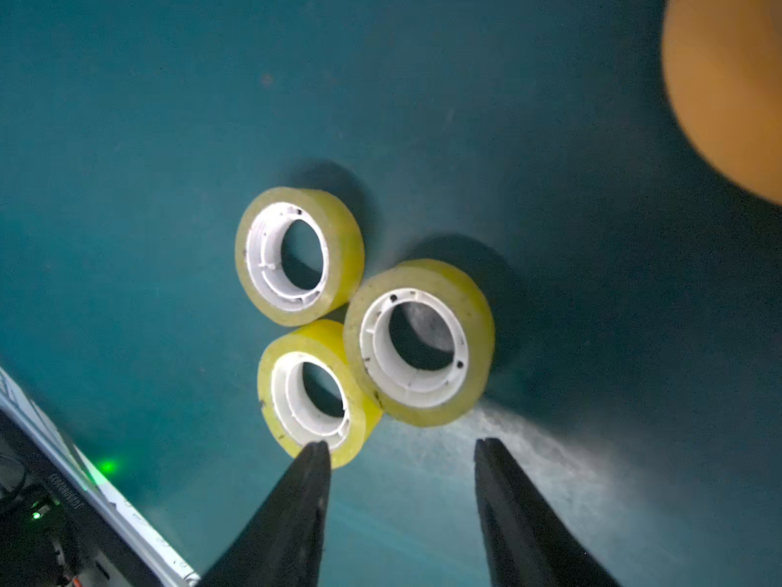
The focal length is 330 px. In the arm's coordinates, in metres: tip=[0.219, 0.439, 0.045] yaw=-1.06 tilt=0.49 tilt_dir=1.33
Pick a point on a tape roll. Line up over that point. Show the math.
Tape roll: at (425, 398)
Spot straight below the gripper: (425, 417)
Gap right in the image ~ 0.005 m
Gap up in the image ~ 0.015 m
Image right, in the arm's axes = (cos(yaw), sin(yaw)) = (cos(-1.06), sin(-1.06)) = (0.489, -0.872)
Image up, in the arm's axes = (-sin(yaw), cos(yaw)) = (0.872, 0.489)
Move = gap right * image right + gap up * image up = 0.005 * (0.489, -0.872) + 0.015 * (0.872, 0.489) = (0.016, 0.003) m
New position = tip + move = (0.219, 0.439) + (0.016, 0.003) = (0.235, 0.442) m
Length of the move = sqrt(0.016**2 + 0.003**2) = 0.016 m
Lined up already (within 0.02 m)? 0.016 < 0.02, so yes
